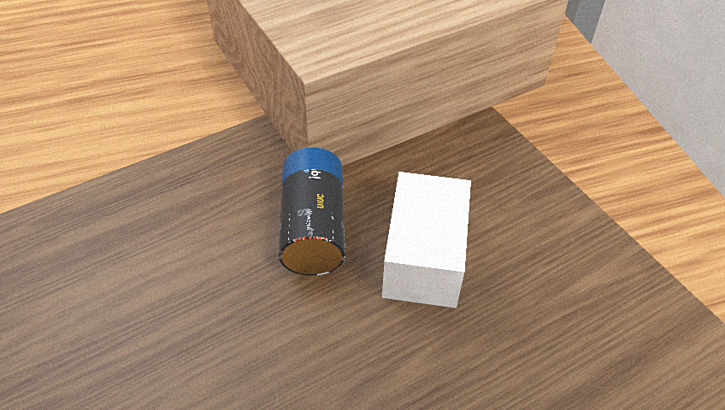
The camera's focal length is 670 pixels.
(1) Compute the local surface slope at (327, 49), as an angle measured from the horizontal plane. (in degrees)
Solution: 0
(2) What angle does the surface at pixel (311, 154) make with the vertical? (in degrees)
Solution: 89
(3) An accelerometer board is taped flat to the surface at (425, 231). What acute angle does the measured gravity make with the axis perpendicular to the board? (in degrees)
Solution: 0
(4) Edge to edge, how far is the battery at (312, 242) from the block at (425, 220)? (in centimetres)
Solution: 2.1
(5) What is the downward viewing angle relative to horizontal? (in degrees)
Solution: 50
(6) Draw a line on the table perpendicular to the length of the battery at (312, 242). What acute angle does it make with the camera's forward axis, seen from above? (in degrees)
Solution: 88
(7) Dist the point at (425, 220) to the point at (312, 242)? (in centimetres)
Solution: 5.6
